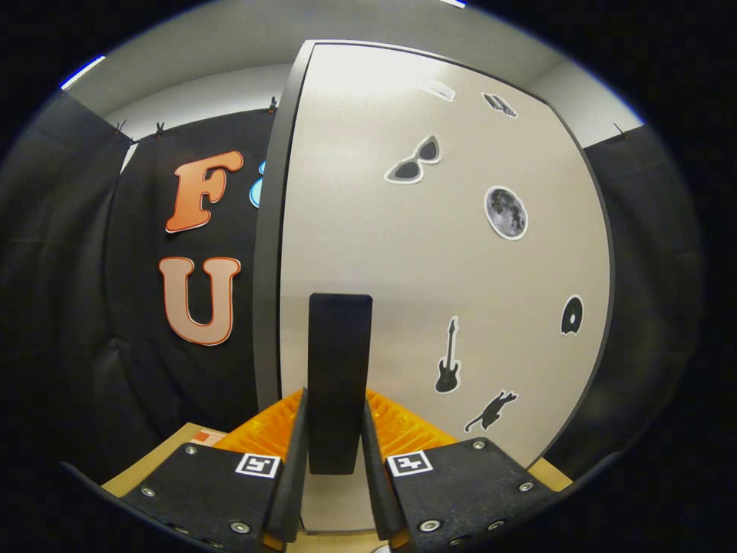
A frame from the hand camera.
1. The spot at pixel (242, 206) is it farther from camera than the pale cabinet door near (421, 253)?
Yes
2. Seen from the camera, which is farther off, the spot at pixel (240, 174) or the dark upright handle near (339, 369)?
The farther one is the spot at pixel (240, 174).
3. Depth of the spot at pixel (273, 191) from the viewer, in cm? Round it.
Depth: 15 centimeters.
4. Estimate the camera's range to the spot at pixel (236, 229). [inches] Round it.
27 inches, roughly.
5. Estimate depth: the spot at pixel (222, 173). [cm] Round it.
The depth is 68 centimeters.
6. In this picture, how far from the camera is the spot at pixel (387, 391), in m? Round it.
It's 0.15 meters away.
